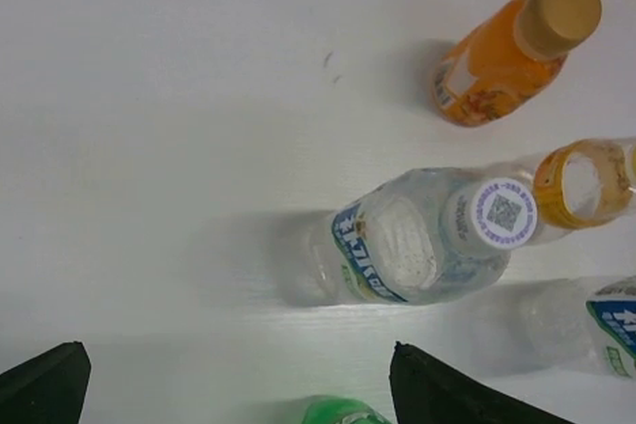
Should the orange bottle go down or up in the frame in order to reach the white QR-printed cap seen at x=489, y=214?
Down.
which direction in depth does the white QR-printed cap seen at x=489, y=214 travel to get to the orange bottle: farther from the camera or closer to it?
Farther.
Looking at the image, is the orange bottle to the left or to the right of the gripper's fingertips?
Right.
Answer left or right: which side of the hand is the white QR-printed cap seen at x=489, y=214 on in the photo?
Right.
